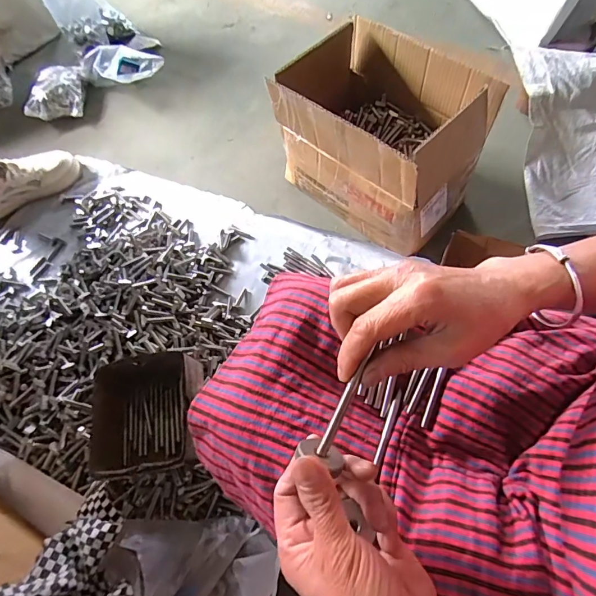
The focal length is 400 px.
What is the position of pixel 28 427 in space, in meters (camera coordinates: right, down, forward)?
(-0.429, 0.207, 0.696)

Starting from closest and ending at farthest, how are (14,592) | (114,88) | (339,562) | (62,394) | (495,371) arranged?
(339,562) → (495,371) → (14,592) → (62,394) → (114,88)

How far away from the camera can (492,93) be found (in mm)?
635

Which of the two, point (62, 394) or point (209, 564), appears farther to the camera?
point (62, 394)

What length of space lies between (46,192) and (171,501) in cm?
78.6

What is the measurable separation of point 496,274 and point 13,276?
40.01 inches

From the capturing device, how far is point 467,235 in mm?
731

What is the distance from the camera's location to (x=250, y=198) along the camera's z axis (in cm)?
94.3

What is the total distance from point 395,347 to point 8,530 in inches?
26.70

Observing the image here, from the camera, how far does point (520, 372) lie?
333 mm

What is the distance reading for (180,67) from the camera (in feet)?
4.016

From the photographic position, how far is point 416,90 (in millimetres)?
785

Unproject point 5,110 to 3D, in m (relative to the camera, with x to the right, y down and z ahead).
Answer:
(-0.820, -0.533, 1.203)

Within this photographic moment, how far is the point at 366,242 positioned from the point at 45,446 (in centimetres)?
66.6

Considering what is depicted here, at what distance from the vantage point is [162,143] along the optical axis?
1.061 metres

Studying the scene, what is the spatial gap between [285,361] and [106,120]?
1.095m

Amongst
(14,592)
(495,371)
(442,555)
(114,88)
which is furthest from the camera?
(114,88)

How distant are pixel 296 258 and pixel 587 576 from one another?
2.292 ft

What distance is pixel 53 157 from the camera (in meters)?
1.011

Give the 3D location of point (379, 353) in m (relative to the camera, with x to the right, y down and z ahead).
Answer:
(0.051, 0.034, 0.246)

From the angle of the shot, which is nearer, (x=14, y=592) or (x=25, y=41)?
(x=14, y=592)

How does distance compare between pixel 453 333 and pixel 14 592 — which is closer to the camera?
pixel 453 333

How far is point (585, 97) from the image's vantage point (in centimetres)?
83.8
